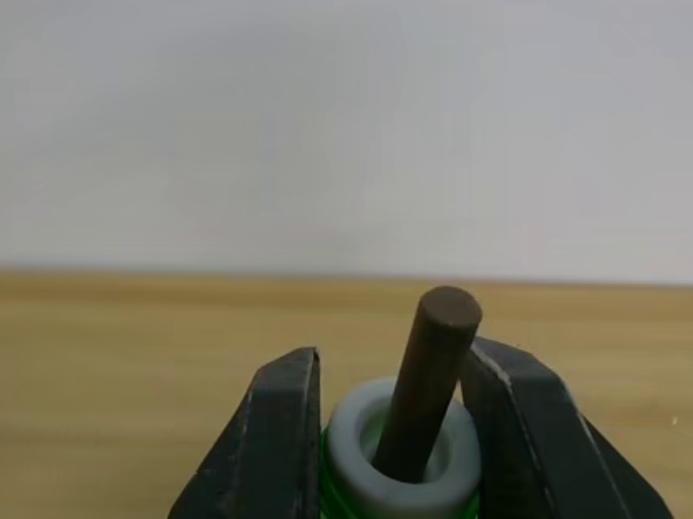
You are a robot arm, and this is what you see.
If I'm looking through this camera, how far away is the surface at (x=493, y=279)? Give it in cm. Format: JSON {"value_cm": 24.1}
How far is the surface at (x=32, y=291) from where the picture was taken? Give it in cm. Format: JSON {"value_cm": 21.0}
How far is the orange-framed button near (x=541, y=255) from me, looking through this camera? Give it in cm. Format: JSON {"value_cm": null}
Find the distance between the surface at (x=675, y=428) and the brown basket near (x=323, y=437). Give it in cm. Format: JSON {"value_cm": null}
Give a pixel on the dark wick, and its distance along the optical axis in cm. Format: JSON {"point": [428, 373], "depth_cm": 7.6}
